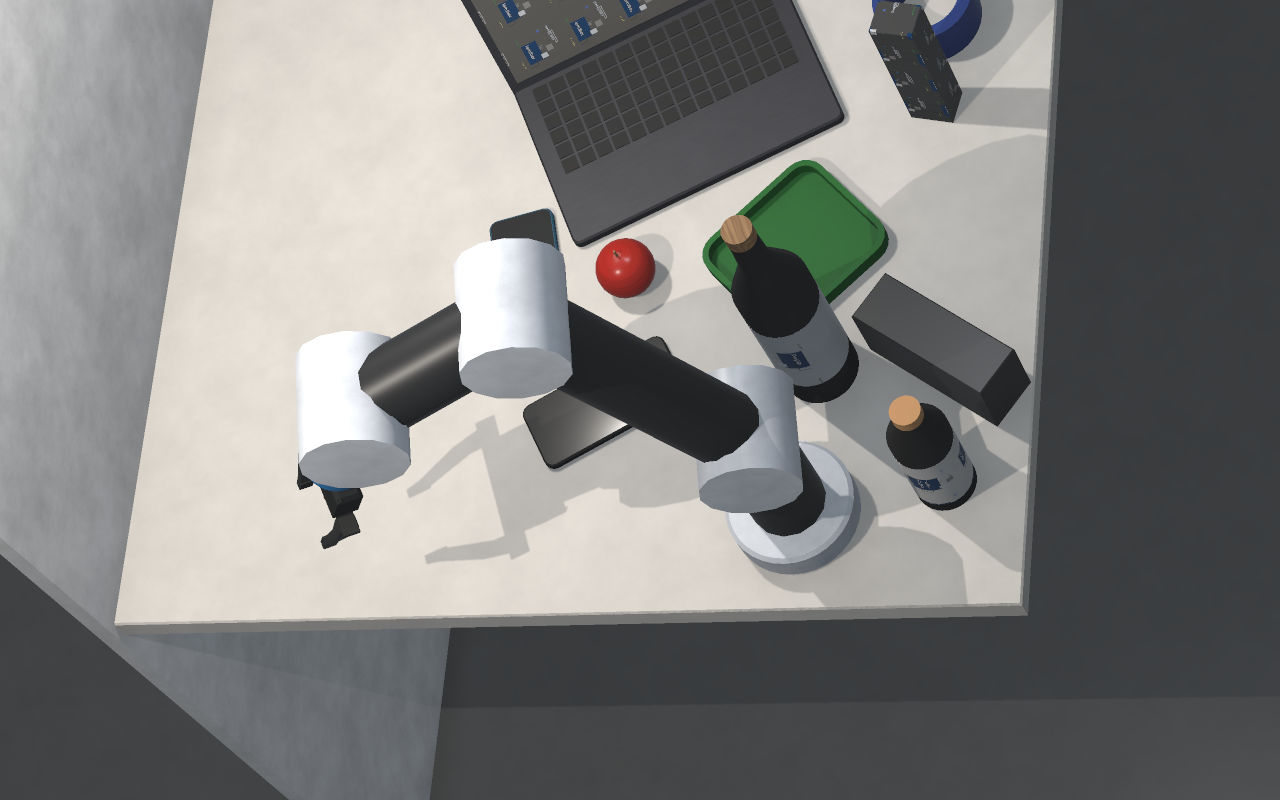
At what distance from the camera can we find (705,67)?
12.835 feet

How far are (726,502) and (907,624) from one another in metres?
1.09

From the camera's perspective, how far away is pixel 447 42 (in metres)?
4.04

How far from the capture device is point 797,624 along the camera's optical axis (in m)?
4.62

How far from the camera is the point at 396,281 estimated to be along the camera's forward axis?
12.903ft

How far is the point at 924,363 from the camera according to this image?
3.63 meters

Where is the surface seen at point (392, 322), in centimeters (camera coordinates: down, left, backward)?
(-7.9, 25.2, -391.4)

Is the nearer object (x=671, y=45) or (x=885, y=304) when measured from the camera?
(x=885, y=304)

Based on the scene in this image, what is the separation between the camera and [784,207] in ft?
12.56

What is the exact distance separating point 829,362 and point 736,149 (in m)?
0.30

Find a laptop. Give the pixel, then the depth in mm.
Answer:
(654, 95), 3917 mm

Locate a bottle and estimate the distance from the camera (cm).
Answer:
(930,454), 353.5 cm

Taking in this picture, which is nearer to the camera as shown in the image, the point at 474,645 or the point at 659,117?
the point at 659,117

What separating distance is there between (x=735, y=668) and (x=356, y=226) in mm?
915

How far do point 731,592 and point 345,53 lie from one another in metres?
0.79

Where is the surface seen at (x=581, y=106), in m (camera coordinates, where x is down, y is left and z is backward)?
(-0.301, 0.060, -3.938)

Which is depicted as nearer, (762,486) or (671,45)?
(762,486)

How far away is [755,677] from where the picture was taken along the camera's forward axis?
4.61 meters

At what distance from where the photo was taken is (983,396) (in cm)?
360.1
